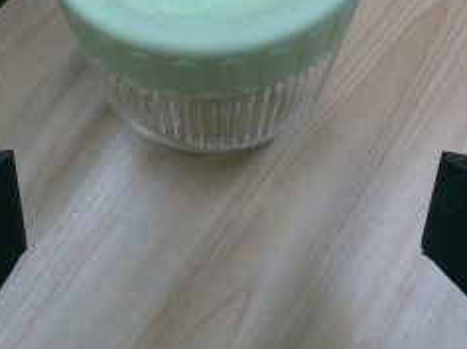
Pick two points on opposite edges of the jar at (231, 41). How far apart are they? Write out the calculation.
True size ≈ 6.3 cm
Edges: (77, 41), (341, 41)
Size in the image = 341 − 77 = 264 px
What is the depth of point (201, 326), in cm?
13.5
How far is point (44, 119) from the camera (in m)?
0.170
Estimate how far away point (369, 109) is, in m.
0.160
